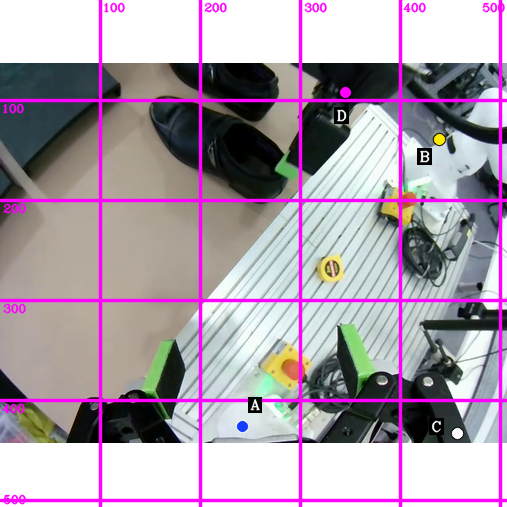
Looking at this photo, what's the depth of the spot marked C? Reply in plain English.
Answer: The z-distance from the camera to the spot marked C is 2.4 in.
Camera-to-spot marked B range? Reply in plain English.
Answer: Looking through the camera, the spot marked B is about 76.4 in away.
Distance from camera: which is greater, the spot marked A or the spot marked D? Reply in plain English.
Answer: Comparing how far the spot marked A and the spot marked D are from the camera, the farther is the spot marked A.
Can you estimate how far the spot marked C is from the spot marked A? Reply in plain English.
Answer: The actual distance between the spot marked A and the spot marked C is close to 19.6 in.
